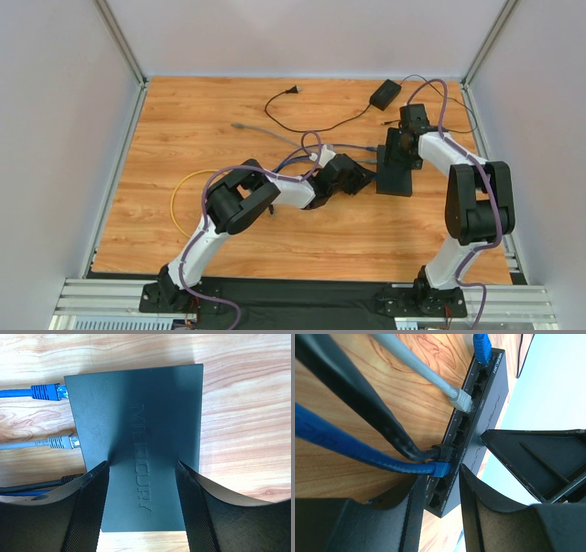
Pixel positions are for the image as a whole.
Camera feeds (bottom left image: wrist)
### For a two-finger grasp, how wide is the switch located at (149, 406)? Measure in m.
0.097

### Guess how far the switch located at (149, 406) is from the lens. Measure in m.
0.130

